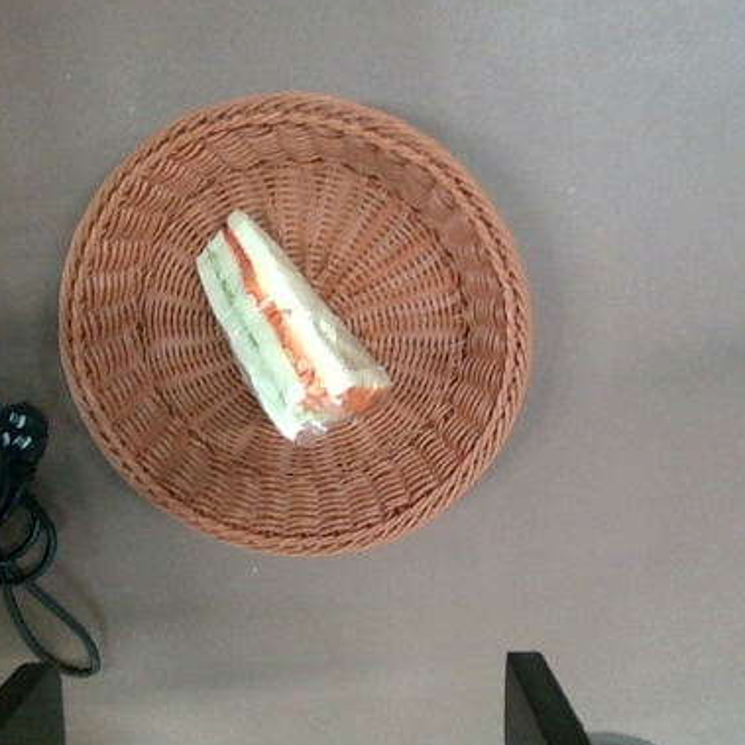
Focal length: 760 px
**Set the gripper width for the basket: how wide is it? [mm]**
289

**Camera-to-sandwich range? [mm]**
430

**What's the distance to the basket from the camera position? [mm]**
534

